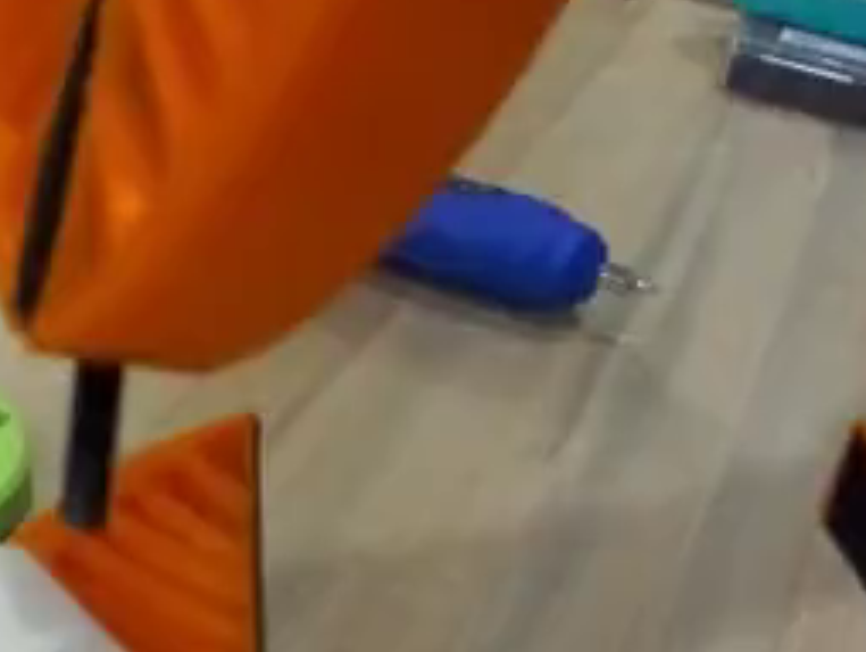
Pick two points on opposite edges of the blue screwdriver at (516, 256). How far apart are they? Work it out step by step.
Real span ≈ 4.8 cm
Edge pixels: (499, 309), (535, 199)
Span in the image = √((535 - 499)² + (309 - 199)²) = 116 px
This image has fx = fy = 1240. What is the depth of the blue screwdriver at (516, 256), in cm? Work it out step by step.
Distance = focal length · real span / span in the image = 1240 · 4.8 / 116 = 51.3 cm
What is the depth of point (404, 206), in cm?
9.5
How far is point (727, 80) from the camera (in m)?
0.76
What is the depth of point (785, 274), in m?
0.59
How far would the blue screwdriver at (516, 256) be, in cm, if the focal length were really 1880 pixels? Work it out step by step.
Distance = focal length · real span / span in the image = 1880 · 4.8 / 116 = 77.8 cm
